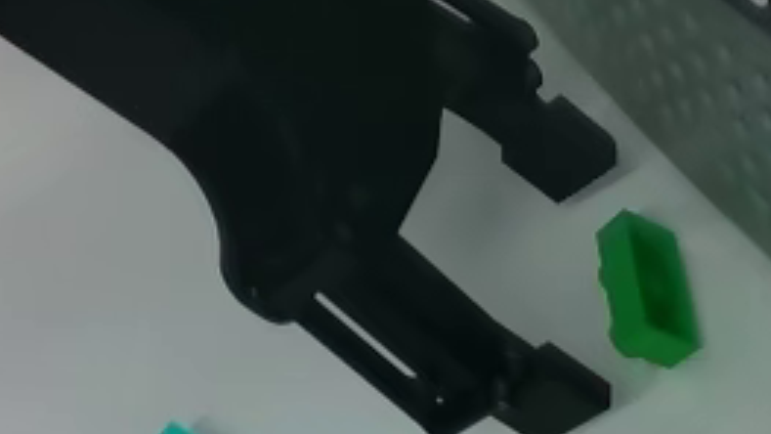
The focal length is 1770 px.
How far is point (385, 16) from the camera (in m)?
0.300
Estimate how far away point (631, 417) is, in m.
0.374
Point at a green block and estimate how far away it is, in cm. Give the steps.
Location: (640, 259)
Edge pixels: (628, 211), (662, 366)
Span in the image = sqrt((662 - 628)^2 + (366 - 211)^2) = 159 px
Actual span ≈ 3.4 cm
Depth = focal length * actual span / span in the image = 1770 * 3.4 / 159 = 37.8 cm
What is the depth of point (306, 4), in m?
0.287
